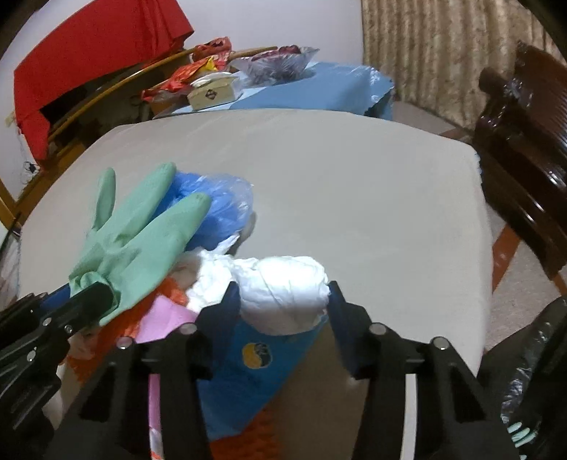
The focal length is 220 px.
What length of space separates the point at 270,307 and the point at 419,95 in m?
2.18

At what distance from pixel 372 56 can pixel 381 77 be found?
1.59 m

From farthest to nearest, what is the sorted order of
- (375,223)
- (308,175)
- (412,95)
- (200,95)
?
(412,95) → (200,95) → (308,175) → (375,223)

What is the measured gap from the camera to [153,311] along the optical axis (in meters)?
0.10

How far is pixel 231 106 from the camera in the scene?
0.43 m

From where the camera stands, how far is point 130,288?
9.4 cm

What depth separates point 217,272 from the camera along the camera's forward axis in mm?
136

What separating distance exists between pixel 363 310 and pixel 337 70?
0.76 metres

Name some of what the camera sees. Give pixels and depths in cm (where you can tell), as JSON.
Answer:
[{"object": "dark wooden chair", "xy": [529, 141]}, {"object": "blue packet", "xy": [253, 365], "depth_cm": 10.8}, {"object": "white crumpled wad", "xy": [282, 293], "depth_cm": 10.2}, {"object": "black bag", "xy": [537, 358]}, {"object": "blue plastic bag", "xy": [217, 210], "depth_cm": 15.6}, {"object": "beige covered table", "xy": [355, 199], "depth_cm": 19.7}]

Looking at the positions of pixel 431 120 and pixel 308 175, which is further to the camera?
pixel 431 120

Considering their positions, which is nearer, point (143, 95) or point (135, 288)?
point (135, 288)

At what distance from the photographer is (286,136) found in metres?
0.29

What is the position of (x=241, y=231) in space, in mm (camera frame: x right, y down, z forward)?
(-33, 1, 174)

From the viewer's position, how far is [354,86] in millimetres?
482

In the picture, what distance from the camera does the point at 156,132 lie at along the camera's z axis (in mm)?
443

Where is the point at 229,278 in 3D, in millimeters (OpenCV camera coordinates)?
(-33, 30, 133)

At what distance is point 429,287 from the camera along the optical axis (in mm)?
133

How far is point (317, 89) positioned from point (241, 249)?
1.475 feet
